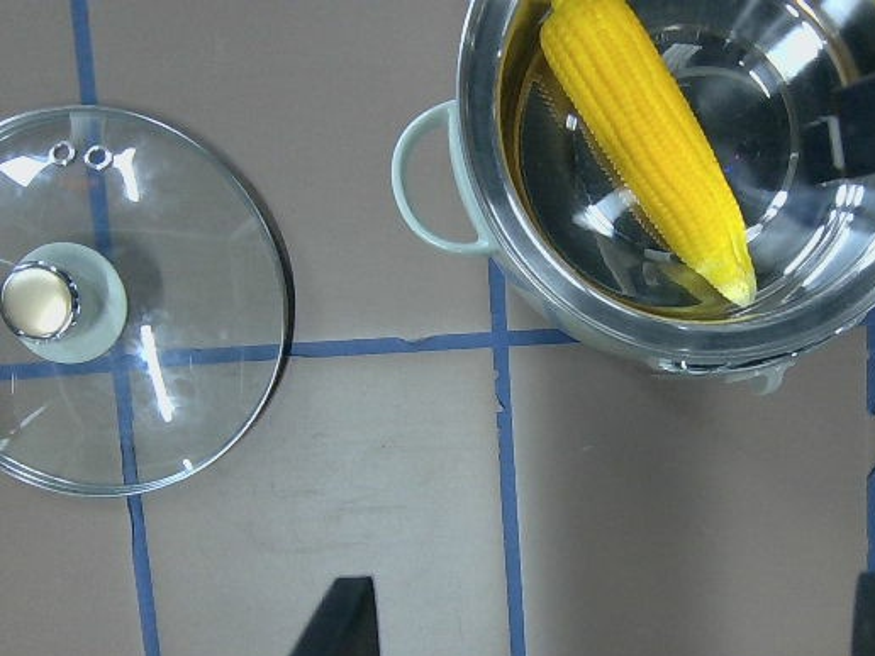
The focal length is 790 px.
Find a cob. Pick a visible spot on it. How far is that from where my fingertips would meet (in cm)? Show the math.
Where the fingertips would meet: at (613, 596), depth ≈ 15.9 cm
Cob: at (604, 60), depth ≈ 39.8 cm
Ahead = object depth - fingertip depth = 39.8 - 15.9 = 23.9 cm
Right of the fingertips ≈ 1.3 cm
Down from the fingertips ≈ -21.2 cm
Distance = √(ahead² + right² + down²) = √(23.9² + 1.3² + (-21.2)²) = 32.0 cm
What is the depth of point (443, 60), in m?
0.484
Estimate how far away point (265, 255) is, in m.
0.493
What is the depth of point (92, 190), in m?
0.485
